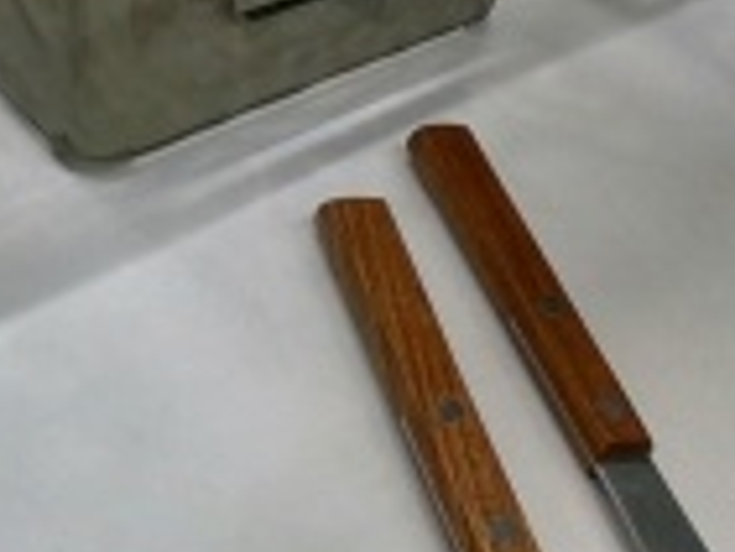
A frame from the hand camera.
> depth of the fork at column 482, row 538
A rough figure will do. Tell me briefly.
About 197 millimetres from the camera.
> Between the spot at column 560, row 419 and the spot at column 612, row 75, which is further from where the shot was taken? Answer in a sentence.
The more distant is the spot at column 612, row 75.
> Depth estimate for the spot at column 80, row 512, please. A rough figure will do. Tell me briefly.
191 millimetres, roughly.
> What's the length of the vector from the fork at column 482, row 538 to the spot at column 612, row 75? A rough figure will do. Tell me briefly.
Somewhere around 182 millimetres.
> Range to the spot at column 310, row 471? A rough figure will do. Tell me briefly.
Roughly 210 millimetres from the viewpoint.
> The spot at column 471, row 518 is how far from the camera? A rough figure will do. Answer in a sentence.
It's roughly 200 millimetres from the lens.
